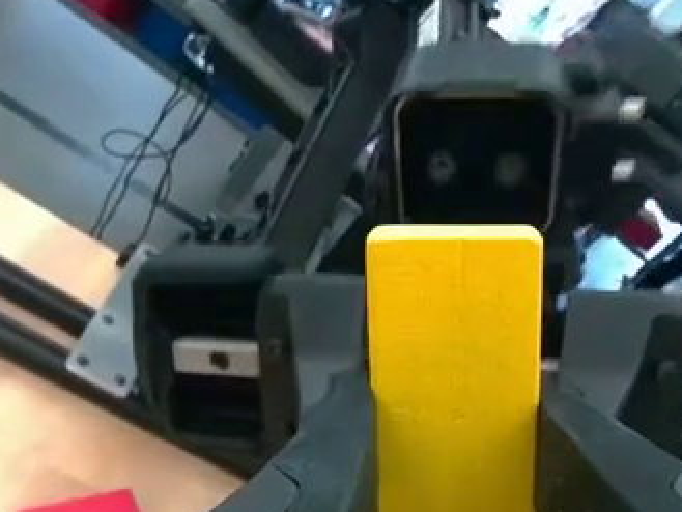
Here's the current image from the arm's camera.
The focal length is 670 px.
Distance of the spot at pixel (403, 334) from the lens? [inches] Digits only.
4.1
From this vantage point, how far off is the spot at pixel (59, 330)? [inches] Digits only.
21.4
The spot at pixel (168, 44) from the spot at pixel (403, 334), distance? [inches] Digits only.
89.5
The spot at pixel (168, 417) vs the spot at pixel (148, 417): is the first one nearer the camera?
yes
Using depth, how far is the spot at pixel (59, 330) from the spot at pixel (168, 417)? [inches] Digits only.
15.0
I need the depth offset of the spot at pixel (168, 44) relative to the spot at pixel (264, 345), please. [inches] Digits only.
79.9
The spot at pixel (372, 152) is how far from the camera? [inches] Digits only.
19.9
